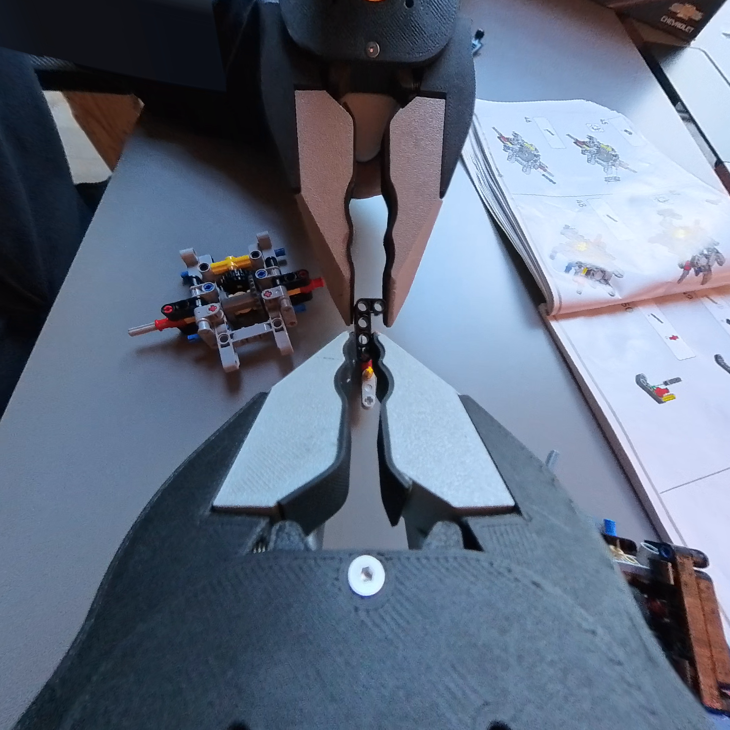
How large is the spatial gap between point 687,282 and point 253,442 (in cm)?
32.6

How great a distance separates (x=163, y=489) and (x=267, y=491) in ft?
0.08

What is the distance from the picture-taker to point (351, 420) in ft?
0.61

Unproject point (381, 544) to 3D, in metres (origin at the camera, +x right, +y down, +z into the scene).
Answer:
(0.009, 0.095, 0.163)

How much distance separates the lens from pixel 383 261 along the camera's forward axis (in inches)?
9.37

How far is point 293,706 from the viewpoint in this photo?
0.04m

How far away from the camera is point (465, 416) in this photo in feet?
0.29

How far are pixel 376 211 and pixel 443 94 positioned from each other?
0.12 metres

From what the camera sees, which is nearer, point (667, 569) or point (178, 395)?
point (667, 569)

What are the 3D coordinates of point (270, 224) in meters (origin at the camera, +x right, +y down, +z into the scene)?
(-0.074, -0.110, 0.240)

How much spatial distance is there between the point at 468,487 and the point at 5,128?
0.30 m

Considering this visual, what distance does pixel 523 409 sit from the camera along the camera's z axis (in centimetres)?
20.1

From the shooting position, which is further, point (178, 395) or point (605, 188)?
point (605, 188)

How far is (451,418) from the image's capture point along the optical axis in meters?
0.09

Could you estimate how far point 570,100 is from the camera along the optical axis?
35.4 centimetres

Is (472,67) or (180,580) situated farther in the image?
(472,67)

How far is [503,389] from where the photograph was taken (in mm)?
206

